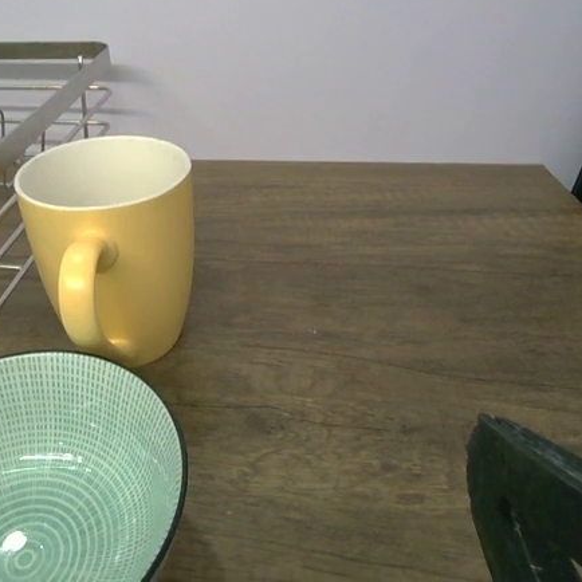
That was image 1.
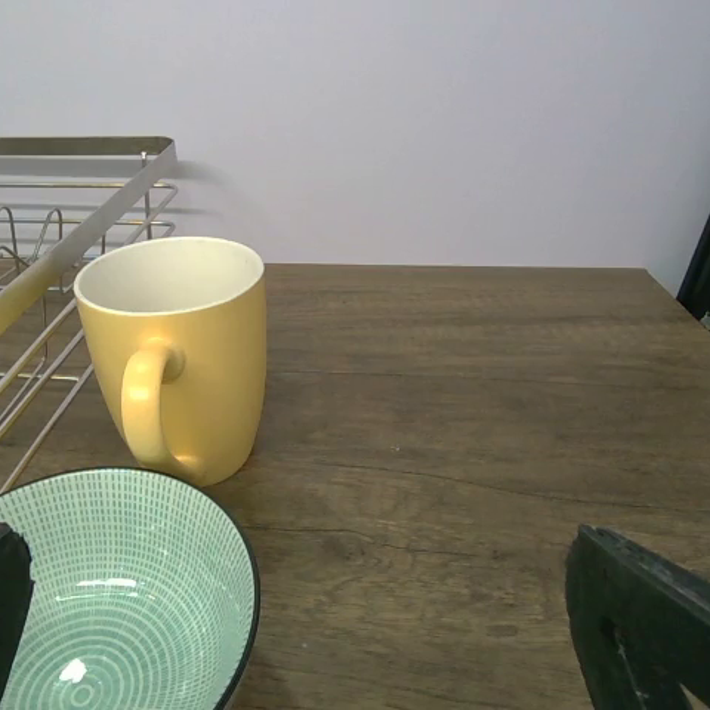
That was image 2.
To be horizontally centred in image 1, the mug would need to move right.
